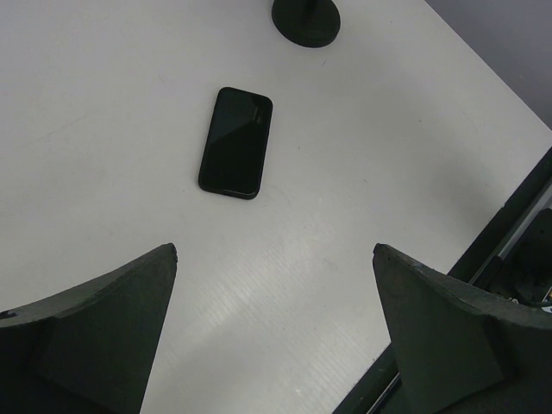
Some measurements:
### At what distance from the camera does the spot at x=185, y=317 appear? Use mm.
The camera is 358 mm from the spot at x=185, y=317.

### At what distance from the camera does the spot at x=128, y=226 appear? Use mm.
The camera is 373 mm from the spot at x=128, y=226.

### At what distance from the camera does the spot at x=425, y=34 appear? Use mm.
The camera is 594 mm from the spot at x=425, y=34.

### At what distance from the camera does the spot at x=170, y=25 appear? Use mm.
The camera is 468 mm from the spot at x=170, y=25.

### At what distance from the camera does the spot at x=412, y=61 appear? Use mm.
The camera is 564 mm from the spot at x=412, y=61.

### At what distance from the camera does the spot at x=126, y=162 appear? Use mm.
The camera is 394 mm from the spot at x=126, y=162.

